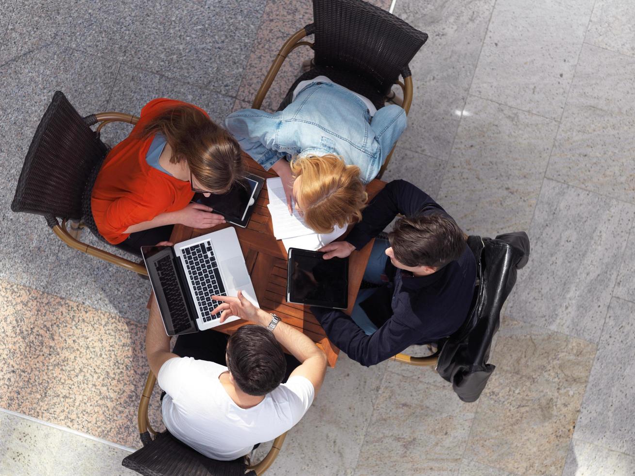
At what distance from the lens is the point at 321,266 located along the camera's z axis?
191 centimetres

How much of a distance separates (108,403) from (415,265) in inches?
74.5

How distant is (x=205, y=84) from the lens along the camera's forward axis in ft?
9.01

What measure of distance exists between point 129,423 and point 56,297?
77cm

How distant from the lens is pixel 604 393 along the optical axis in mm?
2651

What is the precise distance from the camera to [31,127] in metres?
2.73

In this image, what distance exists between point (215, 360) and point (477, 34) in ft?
7.19

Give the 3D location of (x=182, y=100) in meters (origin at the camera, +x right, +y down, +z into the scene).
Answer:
(-0.73, -0.75, 2.76)

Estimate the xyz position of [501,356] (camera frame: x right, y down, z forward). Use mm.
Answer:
(991, 639, 2674)

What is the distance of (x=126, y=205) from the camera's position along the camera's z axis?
1856mm

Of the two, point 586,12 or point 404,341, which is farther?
point 586,12

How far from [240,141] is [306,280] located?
585 mm

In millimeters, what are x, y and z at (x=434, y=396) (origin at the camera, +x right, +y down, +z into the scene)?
(628, 848, 2675)

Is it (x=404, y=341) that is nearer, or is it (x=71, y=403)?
(x=404, y=341)

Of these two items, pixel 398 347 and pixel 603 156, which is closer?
pixel 398 347

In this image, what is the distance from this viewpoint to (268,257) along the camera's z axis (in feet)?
6.47

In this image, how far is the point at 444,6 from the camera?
276cm

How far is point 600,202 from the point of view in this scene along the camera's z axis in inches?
106

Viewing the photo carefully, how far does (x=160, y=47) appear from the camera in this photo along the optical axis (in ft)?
9.07

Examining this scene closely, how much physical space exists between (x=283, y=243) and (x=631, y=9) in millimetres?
2404

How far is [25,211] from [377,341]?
1302 millimetres
